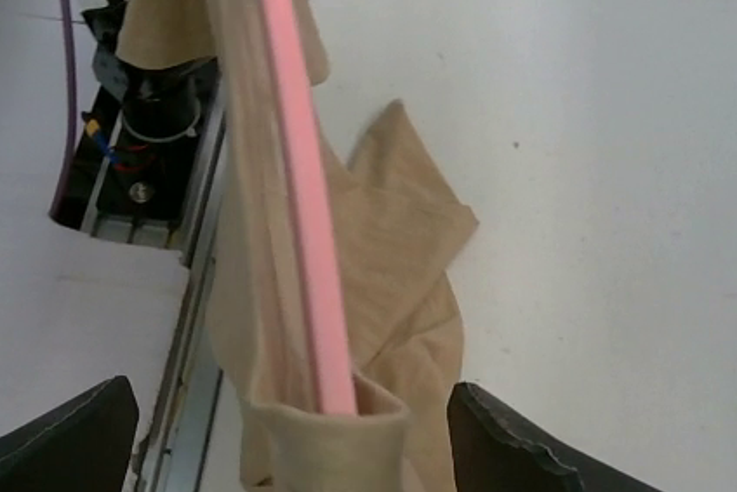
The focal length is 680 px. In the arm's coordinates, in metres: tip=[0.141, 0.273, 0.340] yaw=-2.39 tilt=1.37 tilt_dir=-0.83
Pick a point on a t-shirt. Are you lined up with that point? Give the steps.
T-shirt: pixel (339, 489)
Where the gripper would land if it went straight down: (291, 398)
Error right in the picture ≈ 0.009 m
Error up in the picture ≈ -0.022 m
Picture right, in the arm's axes = (cos(yaw), sin(yaw)) = (cos(-2.39), sin(-2.39)) = (-0.731, -0.683)
Picture up, in the arm's axes = (-sin(yaw), cos(yaw)) = (0.683, -0.731)
Move = error right × picture right + error up × picture up = 0.009 × (-0.731, -0.683) + (-0.022) × (0.683, -0.731) = (-0.022, 0.010) m
Target = tip + move = (0.141, 0.273) + (-0.022, 0.010) = (0.119, 0.283) m
Distance to move = √((-0.022)² + 0.010²) = 0.024 m
Lined up (within 0.02 m)? 0.024 ≥ 0.02, so no
